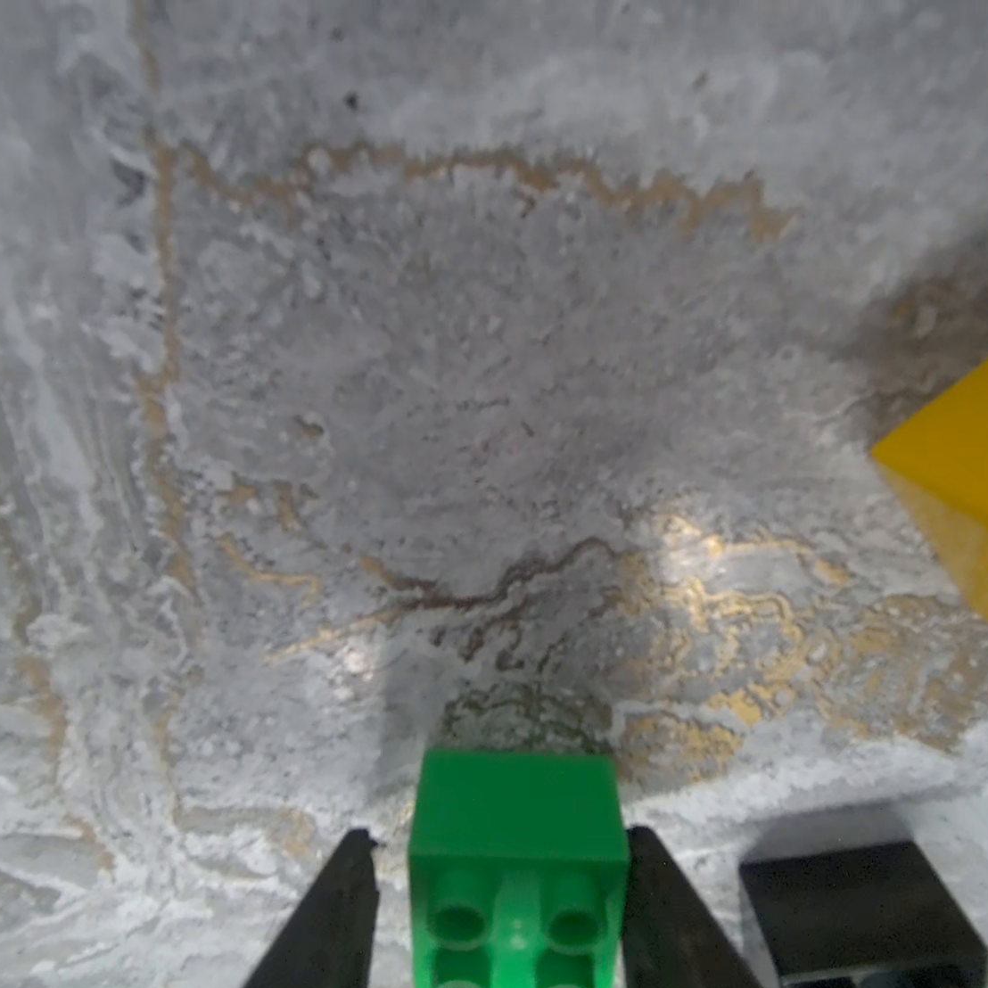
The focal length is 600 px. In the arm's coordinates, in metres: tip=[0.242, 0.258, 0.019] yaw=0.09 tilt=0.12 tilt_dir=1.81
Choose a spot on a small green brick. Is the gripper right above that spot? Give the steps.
Small green brick: pixel (520, 888)
Where the gripper would land: (507, 866)
Error right in the image ≈ 0.002 m
Error up in the image ≈ 0.007 m, ignoring height (the point only appears below the landing spot because of the viewpoint)
Image right, in the arm's axes = (cos(yaw), sin(yaw)) = (cos(0.09), sin(0.09)) = (0.996, 0.090)
Image up, in the arm's axes = (-sin(yaw), cos(yaw)) = (-0.090, 0.996)
Move = error right · image right + error up · image up = 0.002 · (0.996, 0.090) + 0.007 · (-0.090, 0.996) = (0.001, 0.007) m
New position = tip + move = (0.242, 0.258) + (0.001, 0.007) = (0.243, 0.265) m
Length of the move = √(0.001² + 0.007²) = 0.007 m
Lined up (within 0.02 m)? 0.007 < 0.02, so yes
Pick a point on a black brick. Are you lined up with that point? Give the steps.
Black brick: pixel (868, 927)
Where the gripper would land: (507, 866)
Error right in the image ≈ 0.058 m
Error up in the image ≈ -0.010 m
Image right, in the arm's axes = (cos(yaw), sin(yaw)) = (cos(0.09), sin(0.09)) = (0.996, 0.090)
Image up, in the arm's axes = (-sin(yaw), cos(yaw)) = (-0.090, 0.996)
Move = error right · image right + error up · image up = 0.058 · (0.996, 0.090) + (-0.010) · (-0.090, 0.996) = (0.059, -0.005) m
New position = tip + move = (0.242, 0.258) + (0.059, -0.005) = (0.301, 0.253) m
Length of the move = √(0.059² + (-0.005)²) = 0.059 m
Lined up (within 0.02 m)? 0.059 ≥ 0.02, so no
